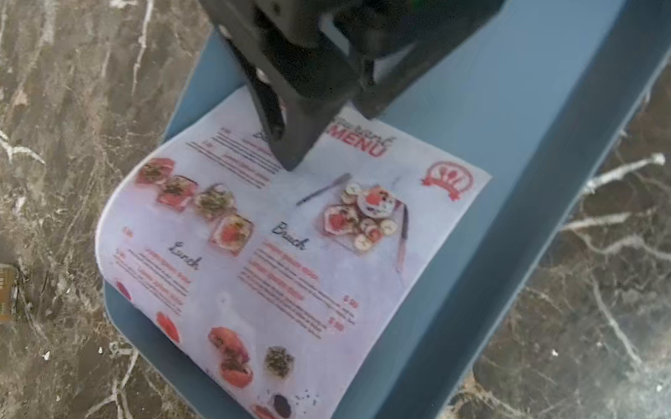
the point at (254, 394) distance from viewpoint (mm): 160
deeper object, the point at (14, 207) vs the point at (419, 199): point at (14, 207)
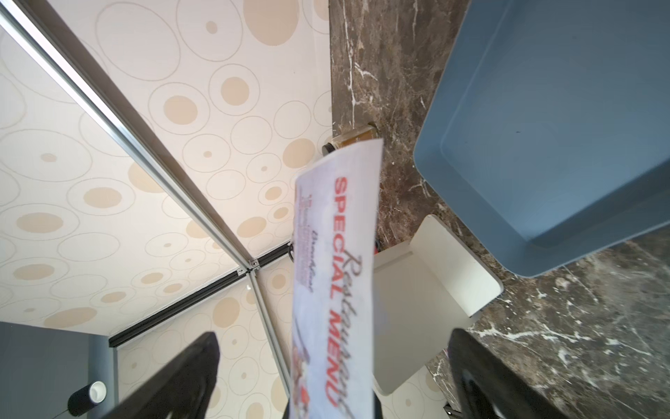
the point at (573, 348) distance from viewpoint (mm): 270
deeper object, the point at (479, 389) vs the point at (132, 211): point at (132, 211)
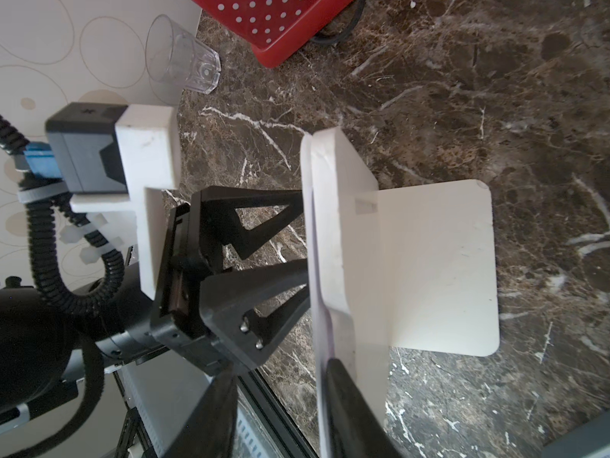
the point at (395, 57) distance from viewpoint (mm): 274
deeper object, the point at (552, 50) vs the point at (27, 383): point at (552, 50)
